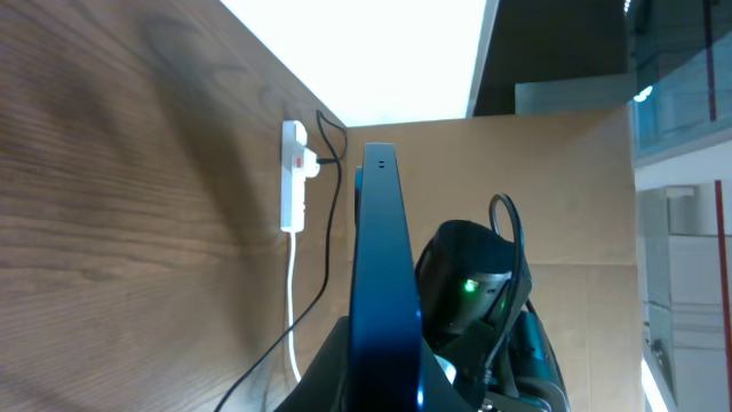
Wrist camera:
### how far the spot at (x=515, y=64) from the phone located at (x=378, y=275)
They're about 1024 millimetres apart.

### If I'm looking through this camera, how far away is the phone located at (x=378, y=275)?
It's roughly 84 millimetres from the lens.

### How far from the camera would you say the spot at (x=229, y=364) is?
It's about 511 millimetres away.

